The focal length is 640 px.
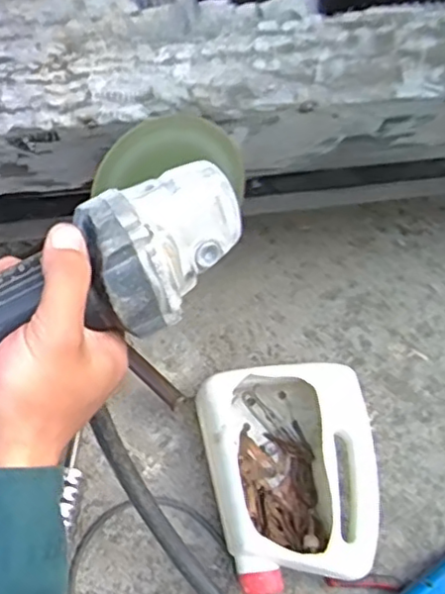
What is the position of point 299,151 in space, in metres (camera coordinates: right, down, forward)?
(0.050, -0.099, 0.481)

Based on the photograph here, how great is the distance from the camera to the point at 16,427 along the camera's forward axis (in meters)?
0.293

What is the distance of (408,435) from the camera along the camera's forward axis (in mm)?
794

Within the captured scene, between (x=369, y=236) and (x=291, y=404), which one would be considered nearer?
(x=291, y=404)

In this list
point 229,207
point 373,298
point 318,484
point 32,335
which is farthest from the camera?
point 373,298

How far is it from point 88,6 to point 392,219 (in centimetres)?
67.6

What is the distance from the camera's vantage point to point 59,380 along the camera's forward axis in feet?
0.990

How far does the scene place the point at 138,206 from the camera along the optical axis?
1.116ft

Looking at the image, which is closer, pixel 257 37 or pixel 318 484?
pixel 257 37

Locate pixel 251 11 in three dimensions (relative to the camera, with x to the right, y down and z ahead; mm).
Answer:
(11, -145, 357)

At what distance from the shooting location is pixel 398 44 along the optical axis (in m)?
0.401

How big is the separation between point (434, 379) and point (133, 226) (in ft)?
1.986

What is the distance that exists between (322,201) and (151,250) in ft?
0.959

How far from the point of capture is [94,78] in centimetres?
36.1

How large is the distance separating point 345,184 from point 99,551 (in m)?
0.445

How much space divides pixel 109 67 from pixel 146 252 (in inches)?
4.34

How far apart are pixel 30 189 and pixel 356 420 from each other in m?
0.441

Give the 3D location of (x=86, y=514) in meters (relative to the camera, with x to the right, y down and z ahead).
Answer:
(-0.151, 0.244, 0.674)

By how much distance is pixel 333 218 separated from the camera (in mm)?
922

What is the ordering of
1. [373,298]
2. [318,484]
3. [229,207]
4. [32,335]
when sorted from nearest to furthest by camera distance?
[32,335], [229,207], [318,484], [373,298]

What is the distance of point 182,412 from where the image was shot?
753 millimetres

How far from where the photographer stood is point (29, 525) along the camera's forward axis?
28.8cm
